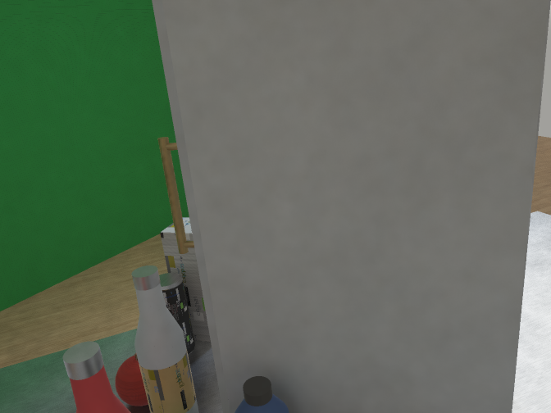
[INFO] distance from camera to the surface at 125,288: 2678 millimetres.
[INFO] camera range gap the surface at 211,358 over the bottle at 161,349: 198 millimetres.
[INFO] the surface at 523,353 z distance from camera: 672 millimetres.
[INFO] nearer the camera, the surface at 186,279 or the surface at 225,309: The surface at 225,309.
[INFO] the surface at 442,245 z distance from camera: 408 millimetres.
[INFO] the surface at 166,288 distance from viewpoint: 689 millimetres.
